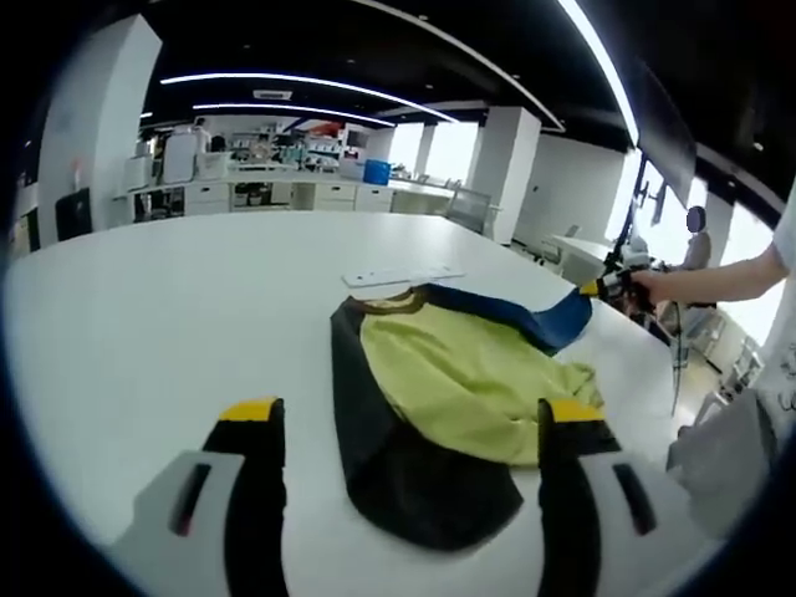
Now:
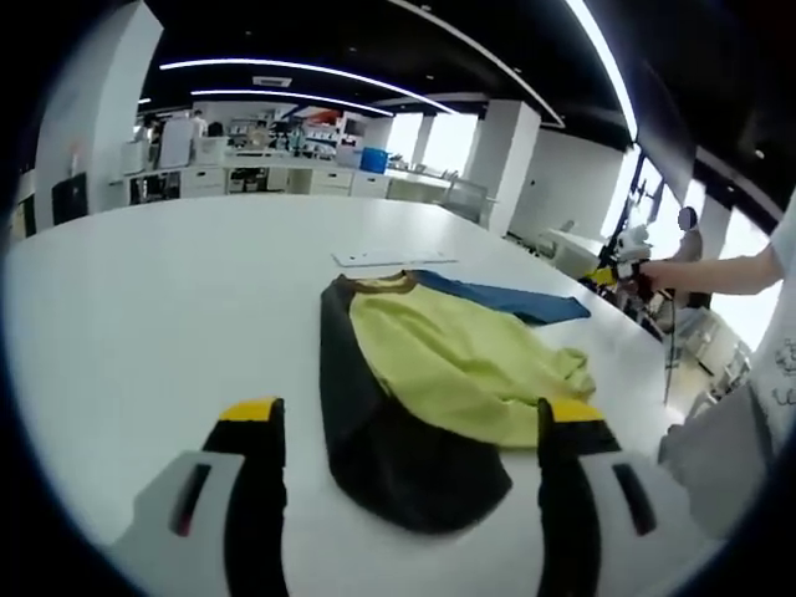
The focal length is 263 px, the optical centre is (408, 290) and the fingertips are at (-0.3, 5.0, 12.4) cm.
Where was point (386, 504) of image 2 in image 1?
[401, 524]
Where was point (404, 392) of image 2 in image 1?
[417, 416]
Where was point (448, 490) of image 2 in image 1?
[460, 509]
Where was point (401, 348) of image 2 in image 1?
[411, 371]
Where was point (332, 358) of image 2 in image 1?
[344, 382]
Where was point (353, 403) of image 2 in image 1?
[368, 427]
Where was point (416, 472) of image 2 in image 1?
[429, 493]
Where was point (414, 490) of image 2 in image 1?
[429, 510]
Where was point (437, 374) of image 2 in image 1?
[447, 398]
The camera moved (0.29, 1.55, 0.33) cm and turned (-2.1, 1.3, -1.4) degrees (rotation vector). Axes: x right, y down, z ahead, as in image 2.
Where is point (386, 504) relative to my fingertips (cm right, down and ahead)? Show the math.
Same point in image 1: (401, 524)
Lens distortion: too large to triangulate
Depth by eye ≈ 13.3 cm
Right of the camera ≈ -1.5 cm
Down from the camera ≈ 14.5 cm
From the fingertips = (right, down, depth) - fingertips = (-1.5, 14.5, 13.3) - (-0.3, 5.0, 12.4) = (-1.2, 9.5, 0.9) cm
Between the fingers? no
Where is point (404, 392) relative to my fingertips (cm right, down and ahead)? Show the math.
Same point in image 1: (417, 416)
Lens distortion: too large to triangulate
Depth by eye ≈ 21.8 cm
Right of the camera ≈ -0.3 cm
Down from the camera ≈ 9.0 cm
From the fingertips = (right, down, depth) - fingertips = (-0.3, 9.0, 21.8) - (-0.3, 5.0, 12.4) = (0.0, 4.0, 9.4) cm
Between the fingers? no
